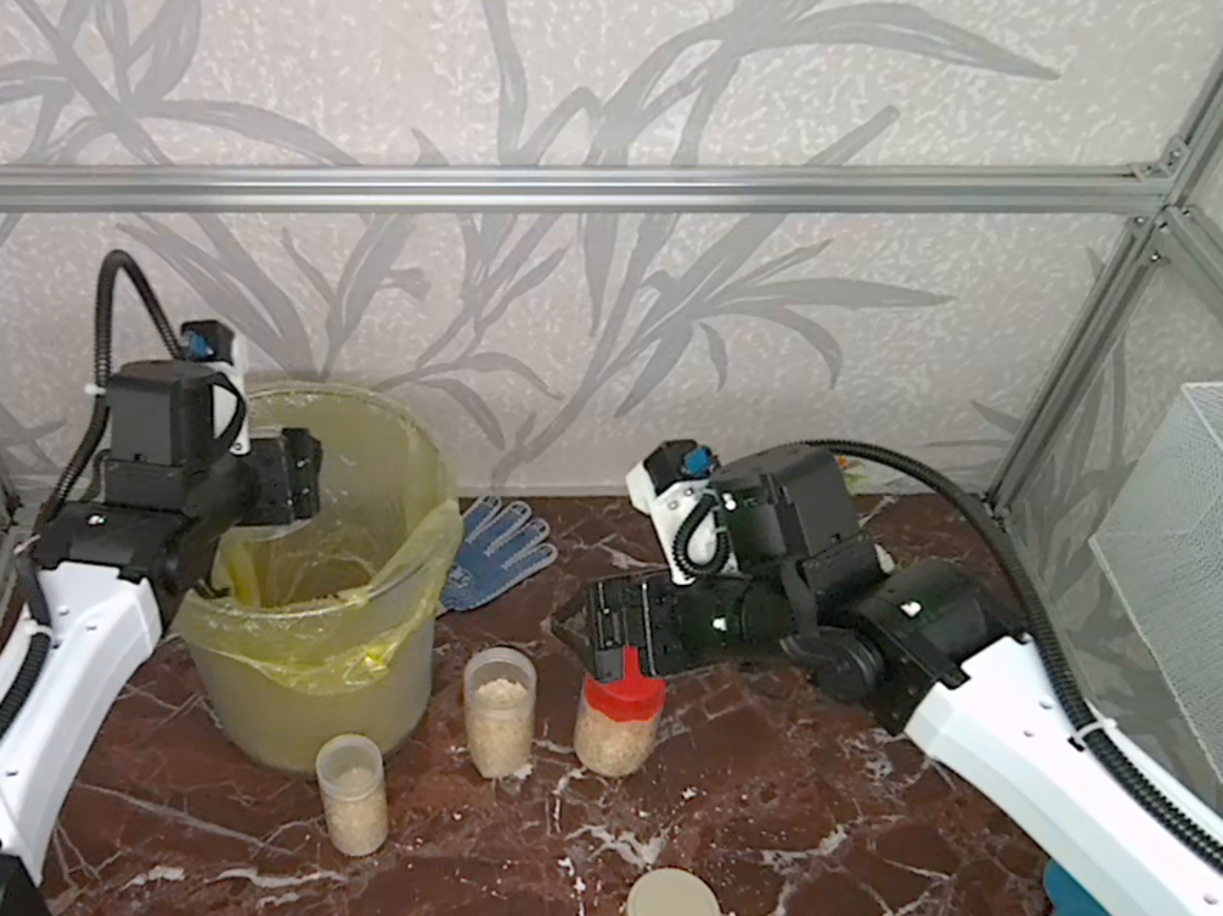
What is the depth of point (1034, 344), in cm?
112.2
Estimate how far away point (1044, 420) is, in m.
1.16
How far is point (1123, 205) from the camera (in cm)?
97.0
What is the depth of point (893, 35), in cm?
87.8
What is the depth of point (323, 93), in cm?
91.7
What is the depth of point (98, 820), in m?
0.98
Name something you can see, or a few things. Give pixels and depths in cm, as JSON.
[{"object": "open clear oatmeal jar small", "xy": [354, 792], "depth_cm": 87.4}, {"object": "open clear oatmeal jar tall", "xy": [499, 681], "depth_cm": 97.9}]
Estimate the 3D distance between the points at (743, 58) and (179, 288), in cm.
56.7
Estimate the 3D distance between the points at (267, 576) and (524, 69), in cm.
51.8
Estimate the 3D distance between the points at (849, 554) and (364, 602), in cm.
34.4
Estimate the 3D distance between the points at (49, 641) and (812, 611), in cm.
40.0
